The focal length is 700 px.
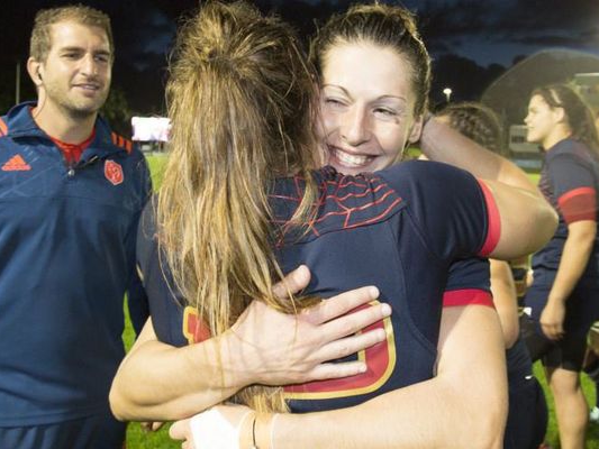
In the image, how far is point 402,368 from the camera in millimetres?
1367

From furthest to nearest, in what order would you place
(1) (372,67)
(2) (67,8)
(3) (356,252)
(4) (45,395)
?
(2) (67,8) → (4) (45,395) → (1) (372,67) → (3) (356,252)

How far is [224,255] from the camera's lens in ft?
4.35

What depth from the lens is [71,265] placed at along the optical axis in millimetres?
2760

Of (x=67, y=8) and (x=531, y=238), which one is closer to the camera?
(x=531, y=238)

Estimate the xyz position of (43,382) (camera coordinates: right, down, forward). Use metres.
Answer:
(-0.99, 0.61, 2.71)

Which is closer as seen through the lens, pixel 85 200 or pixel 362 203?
pixel 362 203

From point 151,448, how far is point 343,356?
350 centimetres

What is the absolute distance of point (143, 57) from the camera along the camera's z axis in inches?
2971

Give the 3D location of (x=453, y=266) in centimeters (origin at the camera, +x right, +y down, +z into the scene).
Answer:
(32, 9, 146)

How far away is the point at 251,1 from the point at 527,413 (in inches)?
58.3

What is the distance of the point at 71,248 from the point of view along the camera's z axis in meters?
2.77

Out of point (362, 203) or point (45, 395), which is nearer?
point (362, 203)

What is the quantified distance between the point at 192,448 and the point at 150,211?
546mm

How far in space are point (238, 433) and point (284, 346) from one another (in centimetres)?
21

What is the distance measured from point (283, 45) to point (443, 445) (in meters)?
0.87

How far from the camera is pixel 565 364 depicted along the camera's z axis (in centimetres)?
452

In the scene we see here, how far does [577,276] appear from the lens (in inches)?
172

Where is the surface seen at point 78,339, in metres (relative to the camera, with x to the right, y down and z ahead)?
(-0.88, 0.46, 2.77)

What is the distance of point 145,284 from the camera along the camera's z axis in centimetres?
159

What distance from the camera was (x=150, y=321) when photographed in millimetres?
1773

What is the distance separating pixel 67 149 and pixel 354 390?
1936 mm

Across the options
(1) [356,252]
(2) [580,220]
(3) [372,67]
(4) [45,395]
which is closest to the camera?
(1) [356,252]
